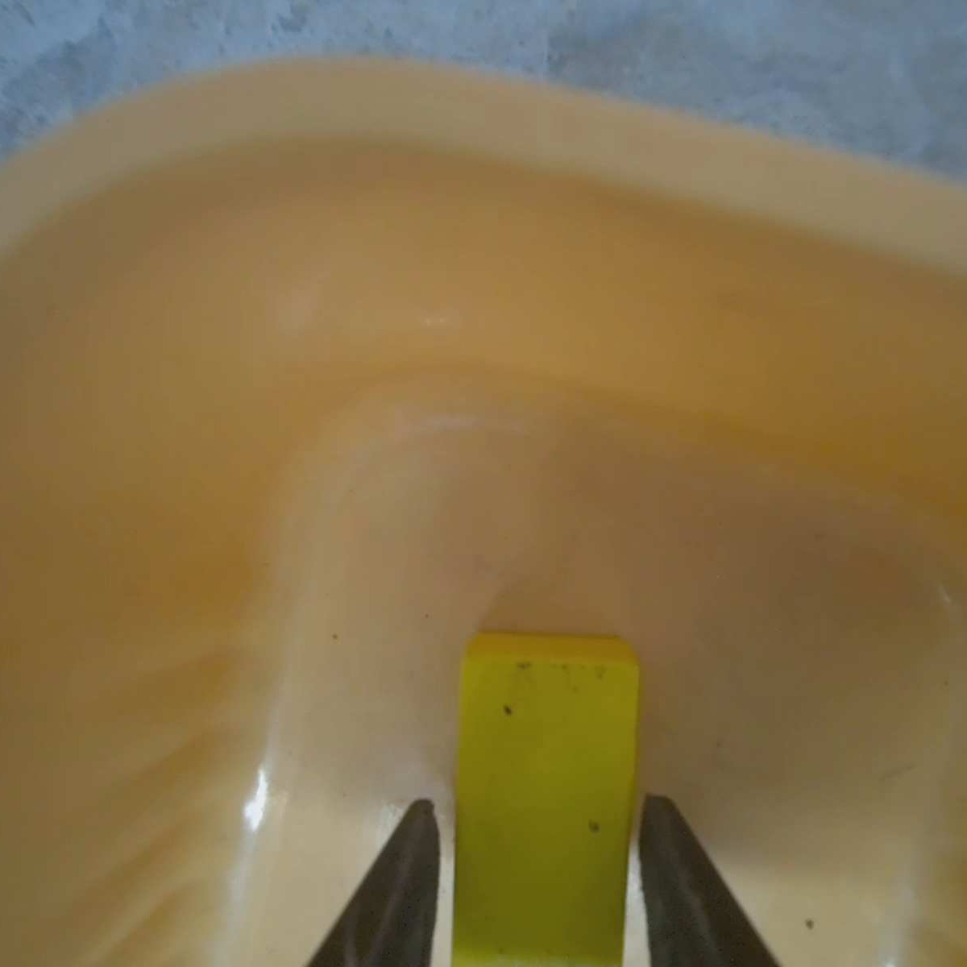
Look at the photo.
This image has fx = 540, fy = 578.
**Question:** gripper-frame offset to the yellow block located at (549, 690)? No need to be exact.
**Answer:** 0 cm right / 2 cm up / 0 cm forward.

